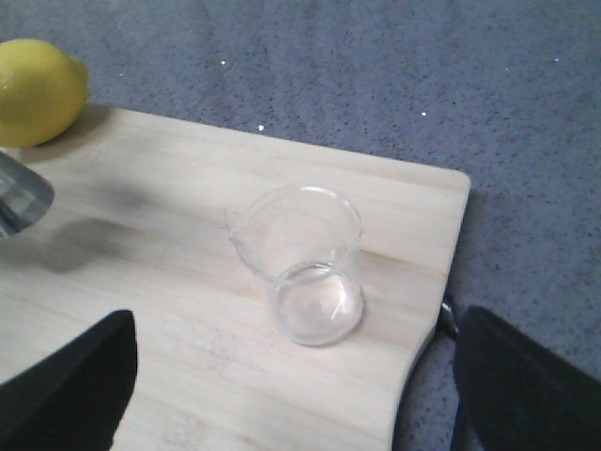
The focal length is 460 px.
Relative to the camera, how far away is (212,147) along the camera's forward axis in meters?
0.309

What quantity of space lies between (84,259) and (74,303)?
0.028 m

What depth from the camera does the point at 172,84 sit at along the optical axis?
397mm

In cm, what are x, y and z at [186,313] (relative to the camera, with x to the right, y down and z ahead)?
(-5.8, 4.8, 22.8)

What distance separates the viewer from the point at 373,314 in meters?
0.215

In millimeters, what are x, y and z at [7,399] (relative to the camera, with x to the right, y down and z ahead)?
(-48, 30, 75)

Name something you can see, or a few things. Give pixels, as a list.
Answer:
- empty-looking beaker (300, 258)

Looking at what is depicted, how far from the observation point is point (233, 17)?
0.464 metres

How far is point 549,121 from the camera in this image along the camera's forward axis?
31.0cm

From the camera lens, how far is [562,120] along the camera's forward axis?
309 mm

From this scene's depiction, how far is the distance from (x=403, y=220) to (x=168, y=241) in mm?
131

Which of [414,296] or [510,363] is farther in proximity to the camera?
[414,296]

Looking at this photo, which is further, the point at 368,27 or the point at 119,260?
the point at 368,27

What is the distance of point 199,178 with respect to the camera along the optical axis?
0.291 metres

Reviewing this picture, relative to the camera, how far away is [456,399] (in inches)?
4.14

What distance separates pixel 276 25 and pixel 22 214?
0.999 ft

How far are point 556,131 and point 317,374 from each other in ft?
0.744
